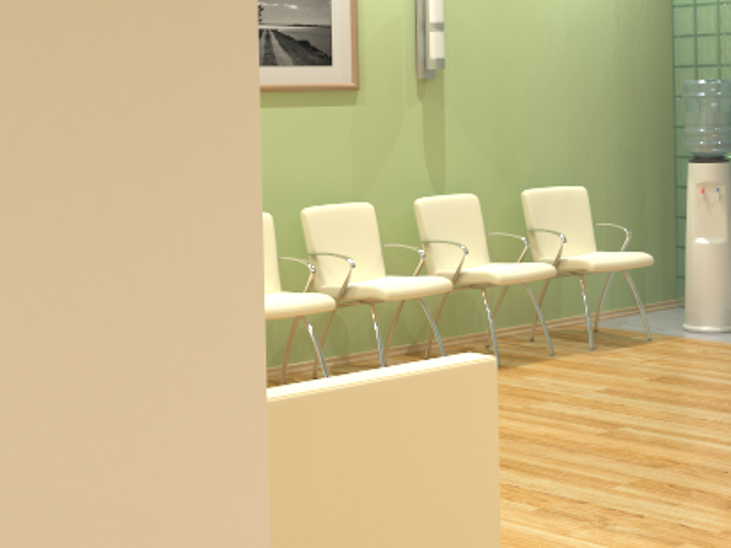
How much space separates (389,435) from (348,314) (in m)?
4.60

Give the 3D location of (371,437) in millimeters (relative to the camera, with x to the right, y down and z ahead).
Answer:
(20, 405, 4023)

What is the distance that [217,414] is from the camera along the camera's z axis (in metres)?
3.21

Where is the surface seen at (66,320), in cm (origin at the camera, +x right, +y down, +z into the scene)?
(-54, 8, 299)

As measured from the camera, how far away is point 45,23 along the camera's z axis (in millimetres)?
2914

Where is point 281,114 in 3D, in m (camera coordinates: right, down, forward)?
(-0.44, -0.83, 8.27)

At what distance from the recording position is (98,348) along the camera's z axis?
3037 millimetres

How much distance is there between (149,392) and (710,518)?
2.77 metres

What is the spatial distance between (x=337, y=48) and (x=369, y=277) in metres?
1.24

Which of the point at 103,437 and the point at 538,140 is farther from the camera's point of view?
the point at 538,140

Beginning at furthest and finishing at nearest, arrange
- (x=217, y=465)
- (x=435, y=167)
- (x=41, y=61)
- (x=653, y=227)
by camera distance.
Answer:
(x=653, y=227)
(x=435, y=167)
(x=217, y=465)
(x=41, y=61)

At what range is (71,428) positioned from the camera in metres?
3.02

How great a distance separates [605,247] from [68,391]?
722 centimetres

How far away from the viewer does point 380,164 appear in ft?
28.6

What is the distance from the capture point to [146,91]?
3056 mm

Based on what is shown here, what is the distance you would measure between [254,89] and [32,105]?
0.48 metres

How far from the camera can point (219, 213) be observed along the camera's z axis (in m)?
3.18

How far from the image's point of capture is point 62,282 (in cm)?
298

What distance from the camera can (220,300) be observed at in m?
3.20

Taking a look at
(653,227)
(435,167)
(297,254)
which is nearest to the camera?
(297,254)

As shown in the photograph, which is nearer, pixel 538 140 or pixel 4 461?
pixel 4 461

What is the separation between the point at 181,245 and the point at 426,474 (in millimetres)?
1273

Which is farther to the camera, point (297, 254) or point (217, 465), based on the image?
point (297, 254)
